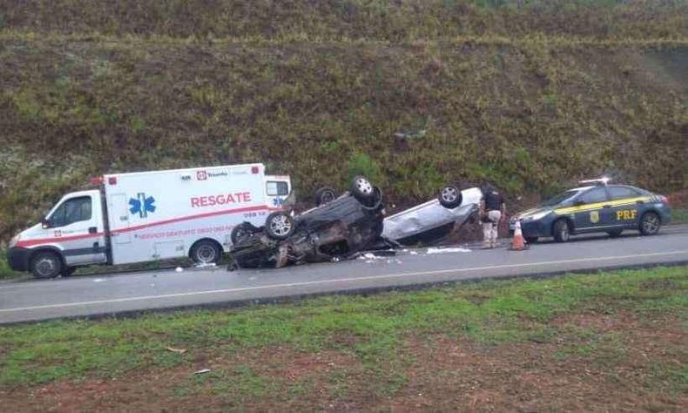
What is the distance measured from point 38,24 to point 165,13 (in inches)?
198

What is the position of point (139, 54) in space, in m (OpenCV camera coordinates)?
(-7.47, -5.56, 30.39)

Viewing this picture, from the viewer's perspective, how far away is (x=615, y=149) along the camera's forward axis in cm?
3014

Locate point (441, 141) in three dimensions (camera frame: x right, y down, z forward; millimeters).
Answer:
(3330, -2225, 28500)

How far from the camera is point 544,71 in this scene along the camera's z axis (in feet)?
108

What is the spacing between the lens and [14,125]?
26.4 meters

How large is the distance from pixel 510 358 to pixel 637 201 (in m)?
15.4

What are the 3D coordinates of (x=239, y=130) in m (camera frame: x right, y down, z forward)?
(-3.50, -2.54, 27.70)

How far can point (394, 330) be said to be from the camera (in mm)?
8484

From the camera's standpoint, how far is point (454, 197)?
19266mm

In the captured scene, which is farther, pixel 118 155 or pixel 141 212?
pixel 118 155

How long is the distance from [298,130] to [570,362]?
21.4m

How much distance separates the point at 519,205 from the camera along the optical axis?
88.8ft

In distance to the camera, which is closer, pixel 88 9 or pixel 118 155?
pixel 118 155

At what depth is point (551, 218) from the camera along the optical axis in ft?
68.0

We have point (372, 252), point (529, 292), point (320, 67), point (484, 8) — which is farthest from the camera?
point (484, 8)

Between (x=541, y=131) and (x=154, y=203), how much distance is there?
15.7 meters

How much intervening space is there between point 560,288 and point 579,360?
11.2ft

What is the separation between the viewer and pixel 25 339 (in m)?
8.91

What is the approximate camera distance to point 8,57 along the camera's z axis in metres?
29.4

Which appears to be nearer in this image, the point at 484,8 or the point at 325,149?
the point at 325,149

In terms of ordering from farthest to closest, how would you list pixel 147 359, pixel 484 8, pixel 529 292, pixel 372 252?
pixel 484 8, pixel 372 252, pixel 529 292, pixel 147 359

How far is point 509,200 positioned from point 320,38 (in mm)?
10984
